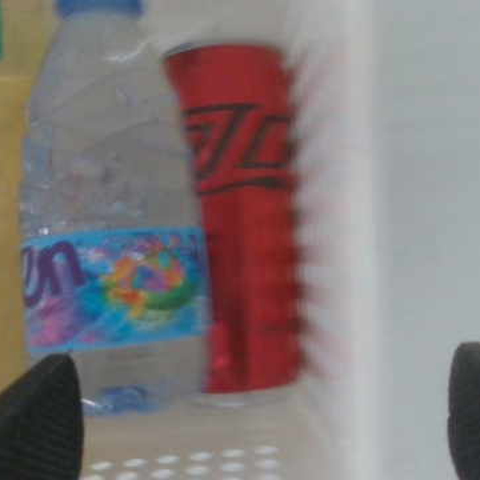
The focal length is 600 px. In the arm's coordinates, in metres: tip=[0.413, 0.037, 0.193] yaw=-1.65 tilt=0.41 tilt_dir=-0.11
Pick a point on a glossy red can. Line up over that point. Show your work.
Glossy red can: pixel (242, 214)
Spot straight below the gripper: (254, 319)
Gap right in the picture: about -0.004 m
Gap up in the picture: about 0.045 m
Picture right, in the arm's axes = (cos(yaw), sin(yaw)) = (cos(-1.65), sin(-1.65)) = (-0.079, -0.997)
Picture up, in the arm's axes = (-sin(yaw), cos(yaw)) = (0.997, -0.079)
Move = gap right * picture right + gap up * picture up = -0.004 * (-0.079, -0.997) + 0.045 * (0.997, -0.079) = (0.045, 0.000) m
Goal = tip + move = (0.413, 0.037) + (0.045, 0.000) = (0.458, 0.037) m
Distance to move = sqrt(0.045^2 + 0.000^2) = 0.045 m
Already lined up (within 0.02 m)? 0.045 >= 0.02, so no
